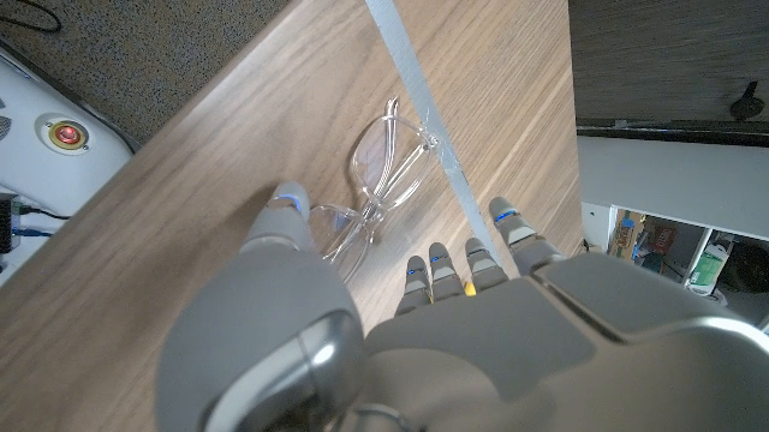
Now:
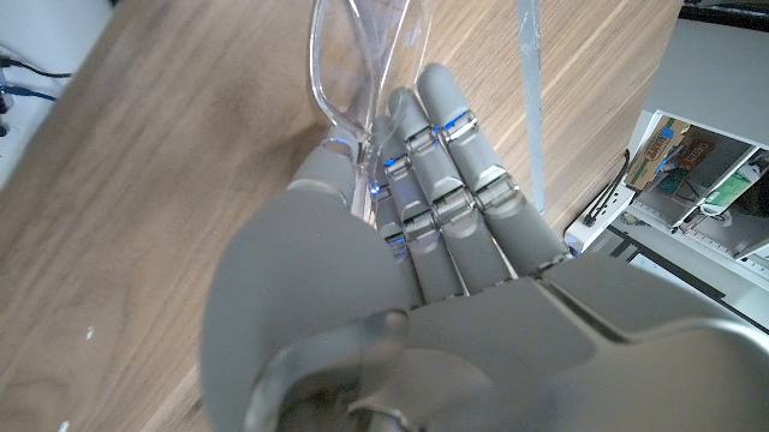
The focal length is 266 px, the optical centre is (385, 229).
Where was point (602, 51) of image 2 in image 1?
[520, 167]
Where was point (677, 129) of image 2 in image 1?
[635, 219]
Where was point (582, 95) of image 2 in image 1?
[516, 199]
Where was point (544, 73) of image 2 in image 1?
[474, 187]
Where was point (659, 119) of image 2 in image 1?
[616, 212]
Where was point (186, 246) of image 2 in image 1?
[135, 361]
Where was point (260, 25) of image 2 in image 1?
[223, 175]
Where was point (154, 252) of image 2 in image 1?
[100, 369]
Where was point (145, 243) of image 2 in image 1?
[94, 359]
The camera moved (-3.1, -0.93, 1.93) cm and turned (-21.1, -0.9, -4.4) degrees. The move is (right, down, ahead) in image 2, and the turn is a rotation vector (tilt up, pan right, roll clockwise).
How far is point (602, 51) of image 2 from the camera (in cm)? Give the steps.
Same point in image 1: (520, 167)
Lens distortion: small, but non-square pixels can throw off triangulation
Depth by eye: about 25.7 cm
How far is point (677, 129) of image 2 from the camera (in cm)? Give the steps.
Same point in image 1: (635, 219)
Lens distortion: small, but non-square pixels can throw off triangulation
Depth by eye: about 126.6 cm
